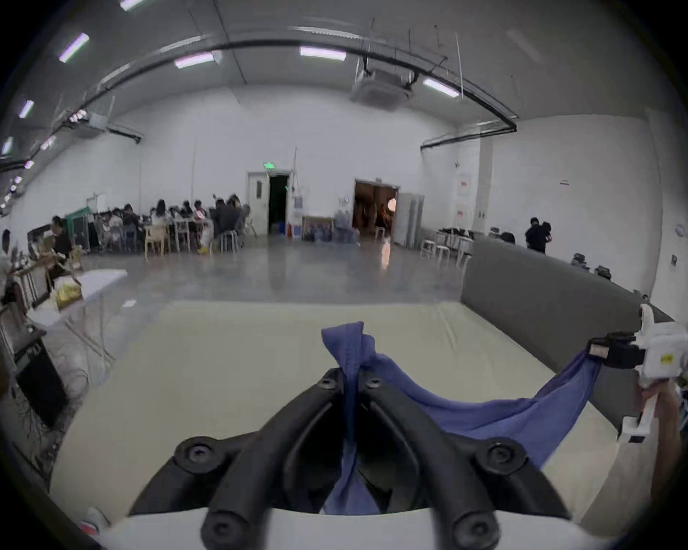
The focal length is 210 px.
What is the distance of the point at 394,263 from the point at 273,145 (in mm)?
5249

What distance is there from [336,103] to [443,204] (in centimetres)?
552.0

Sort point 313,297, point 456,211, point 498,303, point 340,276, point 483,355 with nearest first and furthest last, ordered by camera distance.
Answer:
1. point 483,355
2. point 498,303
3. point 313,297
4. point 340,276
5. point 456,211

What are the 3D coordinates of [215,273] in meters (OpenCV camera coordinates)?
(-2.114, -0.027, 3.030)

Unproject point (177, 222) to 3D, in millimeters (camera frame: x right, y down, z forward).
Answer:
(-3902, -1249, 3803)

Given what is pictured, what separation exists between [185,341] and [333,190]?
21.643ft

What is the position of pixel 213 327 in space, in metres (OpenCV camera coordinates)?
(-0.627, 0.251, 0.856)

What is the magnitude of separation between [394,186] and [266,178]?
440.5cm

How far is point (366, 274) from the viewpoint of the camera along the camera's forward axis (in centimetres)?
381.4

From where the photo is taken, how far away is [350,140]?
239.56 inches

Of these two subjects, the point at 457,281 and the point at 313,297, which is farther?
the point at 457,281

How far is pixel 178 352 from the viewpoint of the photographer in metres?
0.646

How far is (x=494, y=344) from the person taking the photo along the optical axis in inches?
34.55

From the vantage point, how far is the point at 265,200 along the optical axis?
6.164 meters

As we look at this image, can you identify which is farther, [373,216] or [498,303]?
[373,216]

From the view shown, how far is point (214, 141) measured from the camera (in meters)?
5.031

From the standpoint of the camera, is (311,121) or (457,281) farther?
(311,121)

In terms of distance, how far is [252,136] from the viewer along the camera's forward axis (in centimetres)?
532.6

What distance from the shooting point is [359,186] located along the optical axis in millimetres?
7028

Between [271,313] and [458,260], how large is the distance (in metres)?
6.136

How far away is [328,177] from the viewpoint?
20.932 feet

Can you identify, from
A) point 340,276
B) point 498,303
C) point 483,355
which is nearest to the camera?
point 483,355

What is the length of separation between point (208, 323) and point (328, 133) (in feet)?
22.933
